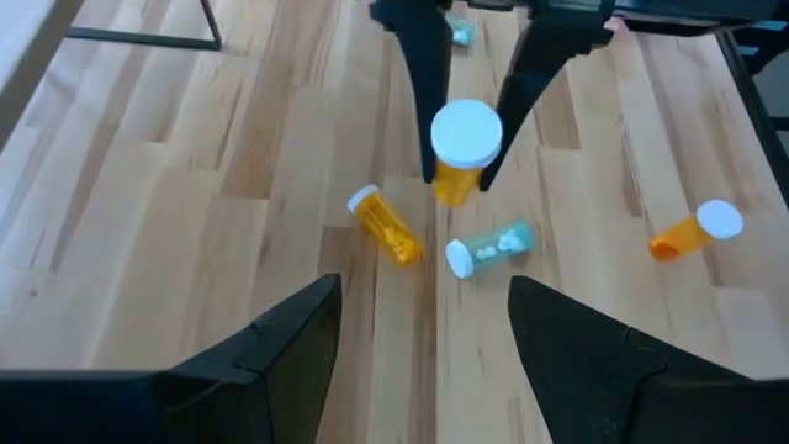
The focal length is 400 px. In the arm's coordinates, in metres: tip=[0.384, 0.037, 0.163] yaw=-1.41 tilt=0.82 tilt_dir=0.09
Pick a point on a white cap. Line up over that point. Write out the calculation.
White cap: pixel (466, 131)
Spot straight below the gripper: (394, 374)
Gap right in the image ~ 0.016 m
Gap up in the image ~ 0.065 m
Image right, in the arm's axes = (cos(yaw), sin(yaw)) = (cos(-1.41), sin(-1.41)) = (0.160, -0.987)
Image up, in the arm's axes = (-sin(yaw), cos(yaw)) = (0.987, 0.160)
Move = gap right * image right + gap up * image up = 0.016 * (0.160, -0.987) + 0.065 * (0.987, 0.160) = (0.067, -0.005) m
Target = tip + move = (0.384, 0.037) + (0.067, -0.005) = (0.451, 0.032) m
Length of the move = sqrt(0.067**2 + (-0.005)**2) = 0.067 m
Lined up already (within 0.02 m)? 0.067 >= 0.02, so no
